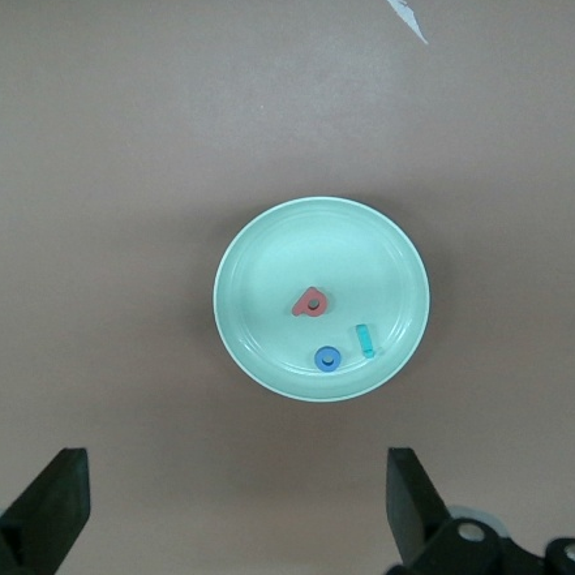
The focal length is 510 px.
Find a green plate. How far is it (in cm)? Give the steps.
Position in the image: (333, 245)
Edges: (214, 299), (428, 299)
Size in the image = 428 − 214 = 214 px
Actual size ≈ 19.8 cm
Depth = focal length × actual size / size in the image = 510 × 19.8 / 214 = 47.2 cm
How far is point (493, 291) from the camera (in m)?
0.48
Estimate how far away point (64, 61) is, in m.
0.46
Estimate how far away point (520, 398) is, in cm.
50.0
